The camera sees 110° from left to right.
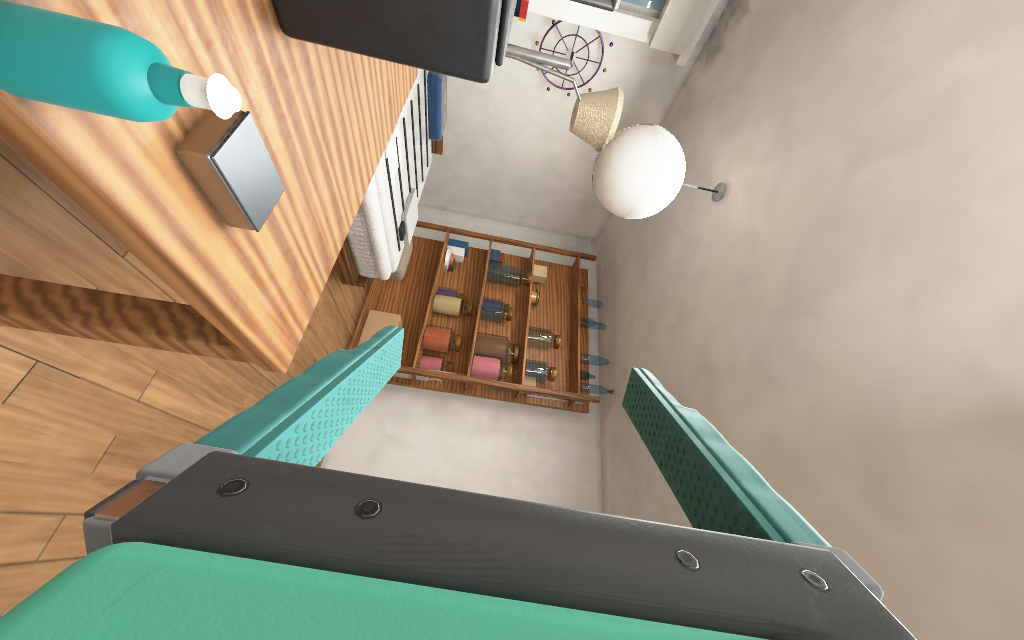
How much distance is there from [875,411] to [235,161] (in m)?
2.194

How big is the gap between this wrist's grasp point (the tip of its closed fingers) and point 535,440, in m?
4.054

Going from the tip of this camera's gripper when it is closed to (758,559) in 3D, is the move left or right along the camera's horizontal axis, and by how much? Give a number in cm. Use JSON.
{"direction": "right", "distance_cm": 4.5}

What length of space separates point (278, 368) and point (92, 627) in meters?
1.062

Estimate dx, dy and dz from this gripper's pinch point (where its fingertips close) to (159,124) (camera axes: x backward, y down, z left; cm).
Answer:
(-29.2, -29.5, 48.6)

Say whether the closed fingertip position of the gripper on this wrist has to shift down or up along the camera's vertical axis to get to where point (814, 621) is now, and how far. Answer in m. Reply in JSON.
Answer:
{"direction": "down", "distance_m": 0.022}

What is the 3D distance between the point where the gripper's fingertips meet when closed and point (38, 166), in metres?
0.615

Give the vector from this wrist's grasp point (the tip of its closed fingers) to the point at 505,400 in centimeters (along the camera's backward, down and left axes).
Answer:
(-382.6, 86.7, 7.4)

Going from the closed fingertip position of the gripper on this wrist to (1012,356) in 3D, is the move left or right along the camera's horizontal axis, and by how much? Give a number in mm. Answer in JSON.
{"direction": "right", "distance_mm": 1546}

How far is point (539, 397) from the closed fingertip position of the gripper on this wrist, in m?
3.963

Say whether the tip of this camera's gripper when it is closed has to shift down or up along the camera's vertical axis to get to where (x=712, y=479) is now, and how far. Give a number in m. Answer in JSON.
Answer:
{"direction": "down", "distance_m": 0.025}

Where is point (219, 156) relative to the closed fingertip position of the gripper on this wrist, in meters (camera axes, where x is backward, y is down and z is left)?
(-0.334, -0.270, 0.438)

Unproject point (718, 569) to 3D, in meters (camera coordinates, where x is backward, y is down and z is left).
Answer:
(-0.065, 0.045, -0.037)

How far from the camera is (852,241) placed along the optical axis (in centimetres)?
167.9

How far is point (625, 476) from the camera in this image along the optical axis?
3.432 meters

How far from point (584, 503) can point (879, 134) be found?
11.882ft

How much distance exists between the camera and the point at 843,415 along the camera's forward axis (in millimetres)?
1586

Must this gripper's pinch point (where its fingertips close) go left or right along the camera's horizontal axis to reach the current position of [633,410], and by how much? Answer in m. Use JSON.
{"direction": "right", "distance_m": 0.062}

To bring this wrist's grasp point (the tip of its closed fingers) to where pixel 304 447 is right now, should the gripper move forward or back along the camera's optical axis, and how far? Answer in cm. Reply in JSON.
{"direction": "back", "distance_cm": 9.5}

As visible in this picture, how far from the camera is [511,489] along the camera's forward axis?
3.749 metres
